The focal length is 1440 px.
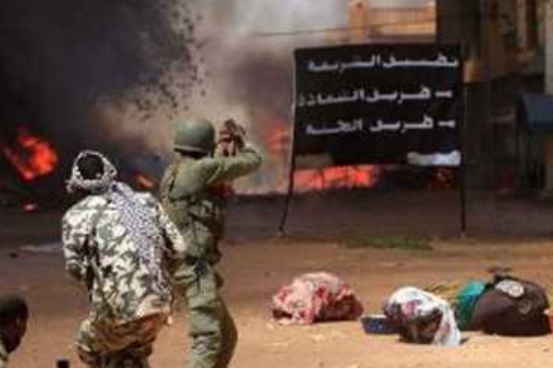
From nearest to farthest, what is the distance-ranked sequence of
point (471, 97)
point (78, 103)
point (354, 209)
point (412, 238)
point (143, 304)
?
point (143, 304), point (412, 238), point (354, 209), point (78, 103), point (471, 97)

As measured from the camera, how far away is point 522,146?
35.9 m

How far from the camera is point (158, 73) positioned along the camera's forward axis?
3523cm

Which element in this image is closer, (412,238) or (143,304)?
(143,304)

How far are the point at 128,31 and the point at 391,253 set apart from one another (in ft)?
59.7

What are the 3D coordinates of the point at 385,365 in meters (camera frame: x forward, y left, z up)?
(8.38, -0.63, -1.06)

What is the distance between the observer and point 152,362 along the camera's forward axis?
28.8 ft

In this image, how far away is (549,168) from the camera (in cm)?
3231

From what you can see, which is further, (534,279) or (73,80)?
(73,80)

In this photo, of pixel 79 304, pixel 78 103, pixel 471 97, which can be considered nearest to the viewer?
pixel 79 304

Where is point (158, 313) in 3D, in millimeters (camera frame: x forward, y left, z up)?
(5689, 469, -516)

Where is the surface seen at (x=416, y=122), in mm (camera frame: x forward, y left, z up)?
(19012, -1840, 808)

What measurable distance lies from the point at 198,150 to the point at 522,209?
2131 cm

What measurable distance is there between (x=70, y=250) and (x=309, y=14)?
50639mm

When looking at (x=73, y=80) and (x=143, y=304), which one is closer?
(x=143, y=304)

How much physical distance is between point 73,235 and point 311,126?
13378mm

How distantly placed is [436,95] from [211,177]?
1286 centimetres

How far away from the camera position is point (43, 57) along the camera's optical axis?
106ft

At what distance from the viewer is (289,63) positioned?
164ft

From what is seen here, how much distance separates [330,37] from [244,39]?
4.01 metres

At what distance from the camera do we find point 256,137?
46659 mm

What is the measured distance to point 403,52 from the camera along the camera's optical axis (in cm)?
1903

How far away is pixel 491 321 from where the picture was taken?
369 inches
